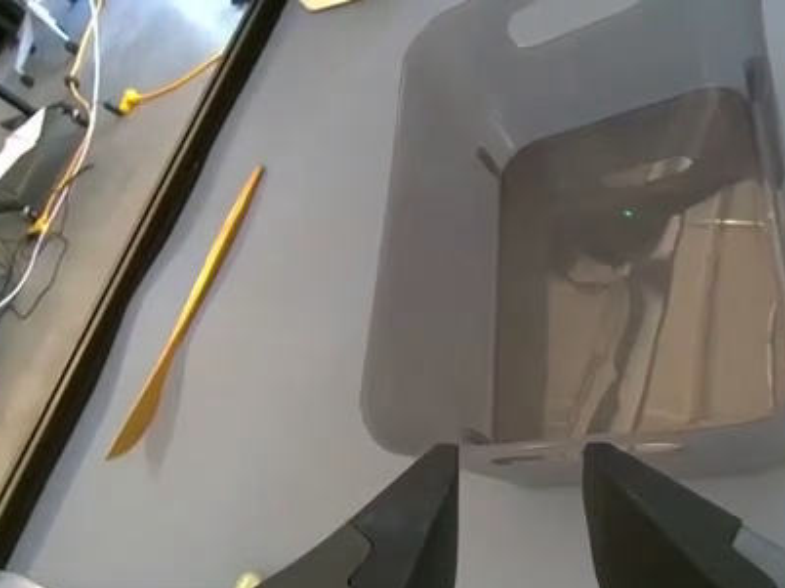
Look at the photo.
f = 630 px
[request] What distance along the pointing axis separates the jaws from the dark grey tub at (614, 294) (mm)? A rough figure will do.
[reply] roughly 172 mm
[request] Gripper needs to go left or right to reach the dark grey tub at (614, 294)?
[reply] right
